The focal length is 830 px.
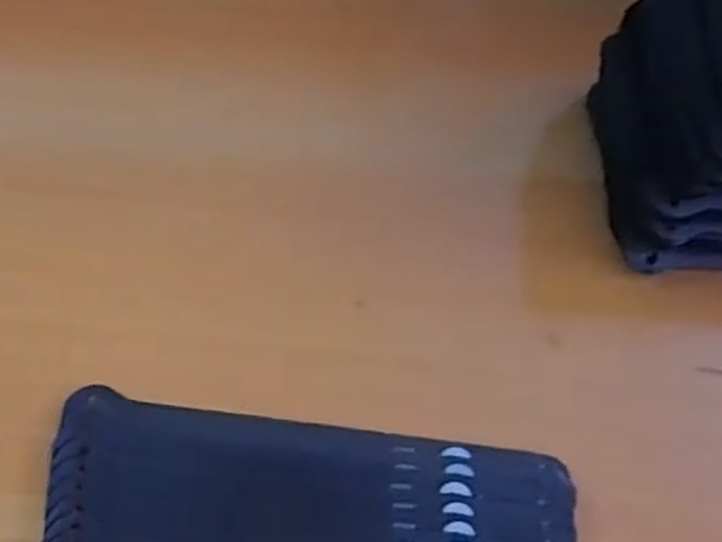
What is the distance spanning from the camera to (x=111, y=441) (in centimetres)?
32.6

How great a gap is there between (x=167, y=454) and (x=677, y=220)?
22.4 cm

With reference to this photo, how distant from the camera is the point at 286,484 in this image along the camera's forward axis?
33.9 cm

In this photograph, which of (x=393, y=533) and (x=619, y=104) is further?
(x=619, y=104)

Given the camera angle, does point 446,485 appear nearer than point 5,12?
Yes

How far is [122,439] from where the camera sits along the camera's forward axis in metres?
0.329

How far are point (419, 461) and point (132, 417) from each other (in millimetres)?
117

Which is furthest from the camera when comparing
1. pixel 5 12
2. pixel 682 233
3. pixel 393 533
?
pixel 5 12

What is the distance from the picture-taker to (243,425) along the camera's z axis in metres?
0.346

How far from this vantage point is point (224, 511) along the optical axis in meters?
0.331

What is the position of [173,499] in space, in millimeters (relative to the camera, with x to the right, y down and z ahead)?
(-75, 91, 327)

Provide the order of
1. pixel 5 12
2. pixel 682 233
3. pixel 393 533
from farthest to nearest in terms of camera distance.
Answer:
pixel 5 12 > pixel 682 233 > pixel 393 533

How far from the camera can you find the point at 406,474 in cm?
34.2

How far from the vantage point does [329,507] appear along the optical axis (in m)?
0.337

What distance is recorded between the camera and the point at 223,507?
0.331m

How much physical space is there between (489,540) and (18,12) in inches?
13.47

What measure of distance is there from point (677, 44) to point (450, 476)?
0.190 meters

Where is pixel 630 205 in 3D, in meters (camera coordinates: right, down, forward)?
(0.107, -0.028, 0.372)

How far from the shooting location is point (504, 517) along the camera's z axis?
0.341m

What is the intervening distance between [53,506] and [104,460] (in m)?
0.026

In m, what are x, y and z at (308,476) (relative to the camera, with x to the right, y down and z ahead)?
(-0.023, 0.082, 0.341)

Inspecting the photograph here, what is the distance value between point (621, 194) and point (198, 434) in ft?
0.671
